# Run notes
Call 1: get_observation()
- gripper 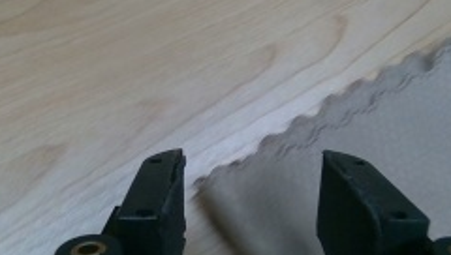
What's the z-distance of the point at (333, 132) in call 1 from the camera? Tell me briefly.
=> Depth: 6 inches.
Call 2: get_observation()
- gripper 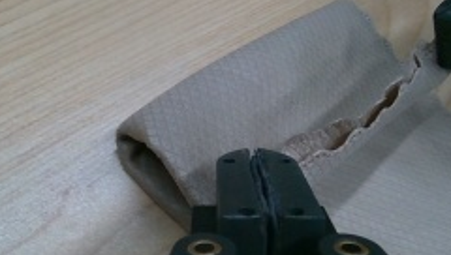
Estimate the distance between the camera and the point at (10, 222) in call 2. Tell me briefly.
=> That's 4 inches.
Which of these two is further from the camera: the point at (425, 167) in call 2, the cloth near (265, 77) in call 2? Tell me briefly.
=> That would be the point at (425, 167) in call 2.
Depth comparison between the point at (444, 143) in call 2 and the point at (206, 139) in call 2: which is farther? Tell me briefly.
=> The point at (444, 143) in call 2 is deeper.
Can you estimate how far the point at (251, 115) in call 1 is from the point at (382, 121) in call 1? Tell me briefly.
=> ~2 inches
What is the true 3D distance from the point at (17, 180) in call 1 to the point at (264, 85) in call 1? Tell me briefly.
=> About 3 inches.
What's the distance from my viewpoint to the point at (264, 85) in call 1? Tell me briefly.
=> 6 inches, roughly.
